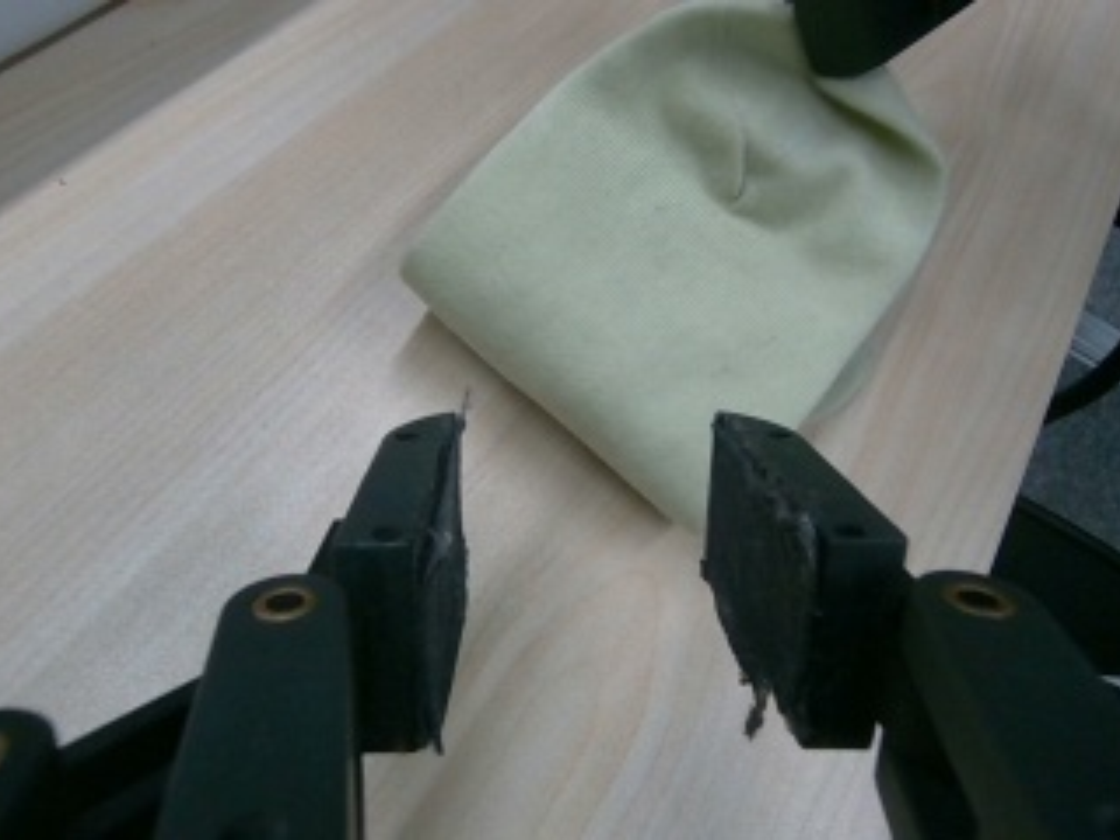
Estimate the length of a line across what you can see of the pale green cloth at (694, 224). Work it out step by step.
Actual size ≈ 8.9 cm
Opposite edges: (551, 95), (852, 367)
Size in pixels = √((852 - 551)² + (367 - 95)²) = 406 px
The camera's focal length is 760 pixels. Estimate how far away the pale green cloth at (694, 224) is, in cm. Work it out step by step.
Distance from the camera = focal length · actual size / size in pixels = 760 · 8.9 / 406 = 16.7 cm
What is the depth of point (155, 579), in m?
0.14
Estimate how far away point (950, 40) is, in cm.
25.8
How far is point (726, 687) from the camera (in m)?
0.14
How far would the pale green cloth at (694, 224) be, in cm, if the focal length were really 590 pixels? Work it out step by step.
Distance from the camera = focal length · actual size / size in pixels = 590 · 8.9 / 406 = 12.9 cm
